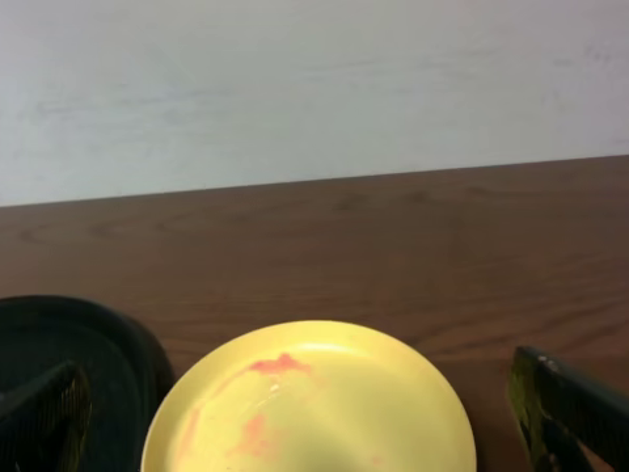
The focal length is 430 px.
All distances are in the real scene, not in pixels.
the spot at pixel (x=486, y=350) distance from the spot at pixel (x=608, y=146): 17.6 inches
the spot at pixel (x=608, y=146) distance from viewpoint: 24.0 inches
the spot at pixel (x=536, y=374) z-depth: 3.5 inches
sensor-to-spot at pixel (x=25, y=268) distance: 18.9 inches
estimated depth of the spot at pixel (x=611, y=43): 21.4 inches
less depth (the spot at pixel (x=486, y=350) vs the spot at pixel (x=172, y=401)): The spot at pixel (x=172, y=401)
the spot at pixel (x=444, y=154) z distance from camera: 24.3 inches
